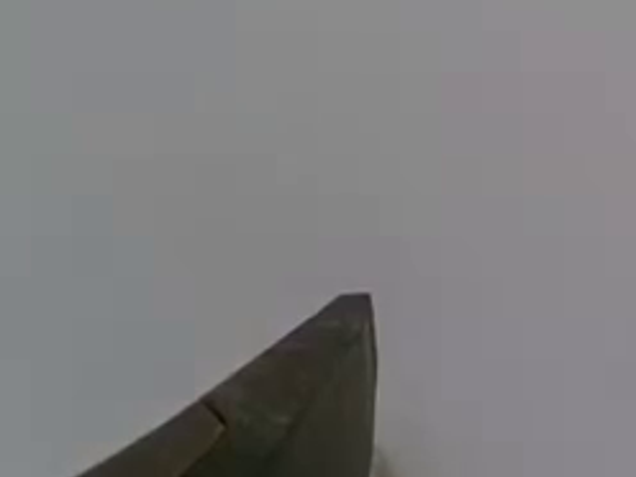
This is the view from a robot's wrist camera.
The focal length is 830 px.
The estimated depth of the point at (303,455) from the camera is 75 mm.
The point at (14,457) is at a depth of 251 mm.
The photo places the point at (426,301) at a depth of 244 mm.
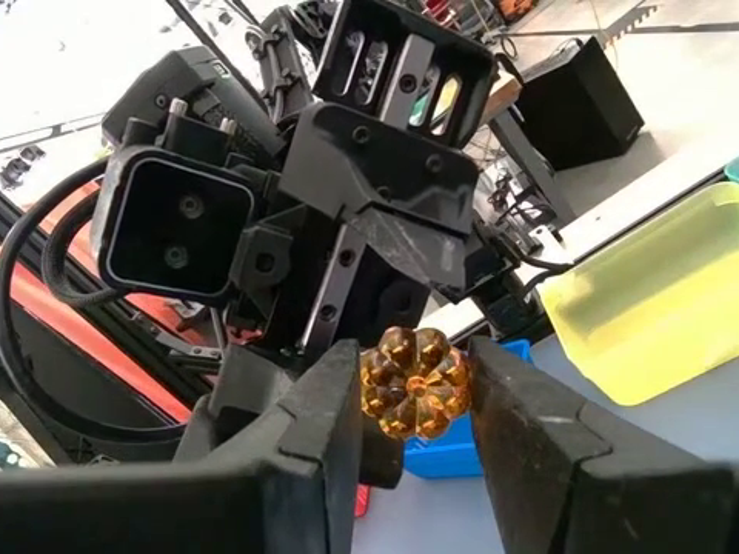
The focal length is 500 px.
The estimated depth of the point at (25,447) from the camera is 1689 mm.
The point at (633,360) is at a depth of 372 mm.
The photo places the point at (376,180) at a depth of 151 mm.
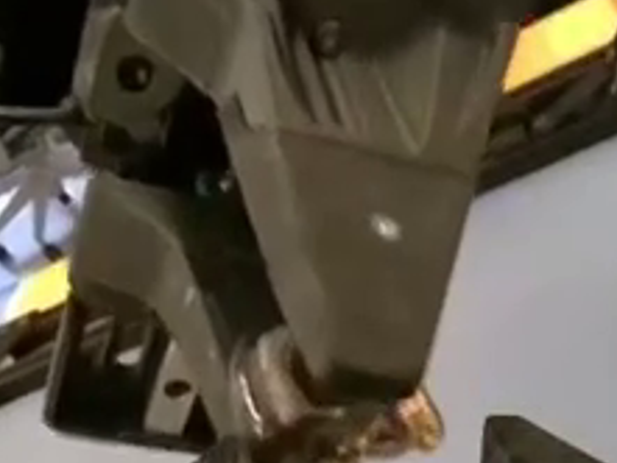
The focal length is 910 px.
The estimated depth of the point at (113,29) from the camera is 166 mm.
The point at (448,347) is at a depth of 472 mm.
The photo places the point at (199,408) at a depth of 208 mm.
